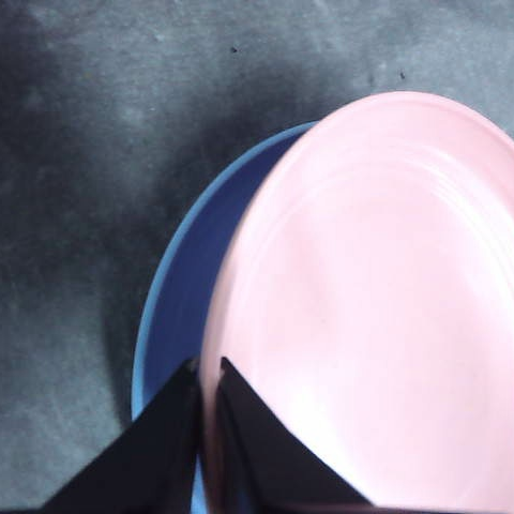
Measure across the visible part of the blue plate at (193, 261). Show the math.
Physical span ~ 11.4 cm
Edge pixels: (132, 403), (260, 143)
Span in the image = sqrt((260 - 132)**2 + (403 - 143)**2) = 290 px
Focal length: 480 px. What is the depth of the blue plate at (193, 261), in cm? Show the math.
Depth = focal length * physical span / span in the image = 480 * 11.4 / 290 = 18.9 cm
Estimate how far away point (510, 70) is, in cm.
28.2
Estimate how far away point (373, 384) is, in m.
0.145
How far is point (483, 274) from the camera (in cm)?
19.7
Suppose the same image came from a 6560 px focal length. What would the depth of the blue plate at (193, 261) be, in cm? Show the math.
Depth = focal length * physical span / span in the image = 6560 * 11.4 / 290 = 257.9 cm
